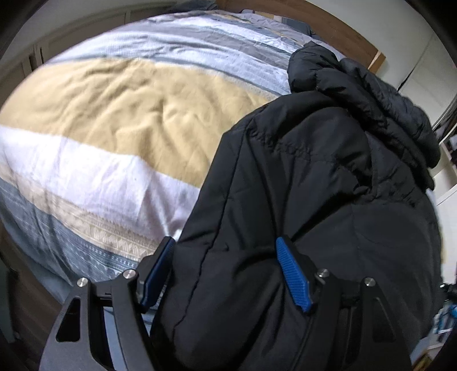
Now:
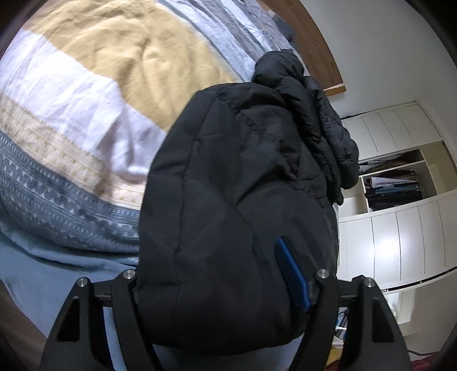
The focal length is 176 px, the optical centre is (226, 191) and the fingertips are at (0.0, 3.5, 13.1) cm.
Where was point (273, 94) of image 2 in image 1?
[313, 98]
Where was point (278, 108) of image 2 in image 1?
[325, 111]
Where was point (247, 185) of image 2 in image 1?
[298, 227]
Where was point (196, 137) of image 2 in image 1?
[227, 195]
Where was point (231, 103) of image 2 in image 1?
[263, 136]
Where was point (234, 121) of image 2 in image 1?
[270, 159]
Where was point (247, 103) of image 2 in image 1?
[283, 126]
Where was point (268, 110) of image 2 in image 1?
[312, 121]
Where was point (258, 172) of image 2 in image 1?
[312, 207]
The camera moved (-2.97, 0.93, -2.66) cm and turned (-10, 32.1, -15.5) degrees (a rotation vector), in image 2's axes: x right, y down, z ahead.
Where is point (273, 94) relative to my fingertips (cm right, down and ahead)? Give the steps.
Same point in image 1: (313, 98)
Lens distortion: too large to triangulate
Depth by eye ≈ 19.7 cm
Right of the camera ≈ 6.0 cm
Down from the camera ≈ -12.6 cm
Offset = (right, down, depth) - fingertips = (6.0, -12.6, 19.7) - (0.0, 3.5, 13.1) = (6.0, -16.1, 6.6) cm
Between the fingers? no
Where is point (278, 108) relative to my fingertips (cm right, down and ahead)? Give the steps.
Same point in image 1: (325, 111)
Lens distortion: too large to triangulate
Depth by eye ≈ 19.6 cm
Right of the camera ≈ 6.5 cm
Down from the camera ≈ -10.4 cm
Offset = (right, down, depth) - fingertips = (6.5, -10.4, 19.6) - (0.0, 3.5, 13.1) = (6.5, -13.9, 6.5) cm
Between the fingers? no
